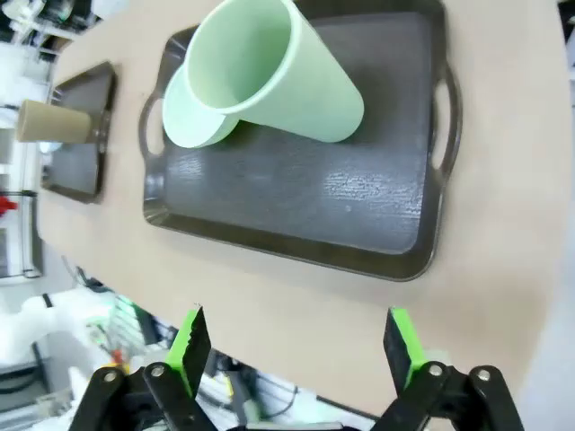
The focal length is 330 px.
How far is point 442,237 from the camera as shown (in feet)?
0.892

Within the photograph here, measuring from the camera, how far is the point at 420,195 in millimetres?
281

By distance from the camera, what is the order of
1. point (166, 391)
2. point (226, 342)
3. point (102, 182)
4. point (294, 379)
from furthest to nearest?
point (102, 182), point (226, 342), point (294, 379), point (166, 391)

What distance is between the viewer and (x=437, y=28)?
248 mm

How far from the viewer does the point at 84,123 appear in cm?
54.2

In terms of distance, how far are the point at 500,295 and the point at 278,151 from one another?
0.883 ft

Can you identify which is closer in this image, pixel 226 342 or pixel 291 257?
pixel 291 257

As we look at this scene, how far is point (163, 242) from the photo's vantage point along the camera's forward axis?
45.9 cm

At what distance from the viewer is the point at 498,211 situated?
24.5cm

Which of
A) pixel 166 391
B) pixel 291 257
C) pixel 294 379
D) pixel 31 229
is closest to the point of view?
pixel 166 391

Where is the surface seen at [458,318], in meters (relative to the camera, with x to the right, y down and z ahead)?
(0.154, 0.088, 0.265)

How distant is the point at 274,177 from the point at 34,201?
4196mm

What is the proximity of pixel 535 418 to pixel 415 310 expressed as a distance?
187 mm

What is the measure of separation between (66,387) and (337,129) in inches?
180.38

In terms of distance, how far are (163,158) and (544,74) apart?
1.590 feet

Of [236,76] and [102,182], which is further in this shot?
[102,182]

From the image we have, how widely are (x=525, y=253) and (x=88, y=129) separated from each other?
0.729m

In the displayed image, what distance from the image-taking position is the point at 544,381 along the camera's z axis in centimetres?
21.7

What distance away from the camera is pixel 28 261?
10.486ft

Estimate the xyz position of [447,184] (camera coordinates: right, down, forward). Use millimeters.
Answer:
(140, -35, 268)

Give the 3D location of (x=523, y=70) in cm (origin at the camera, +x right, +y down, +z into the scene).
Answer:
(21.3, -14.1, 22.2)

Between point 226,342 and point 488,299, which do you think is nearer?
point 488,299

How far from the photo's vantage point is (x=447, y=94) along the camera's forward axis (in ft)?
0.839
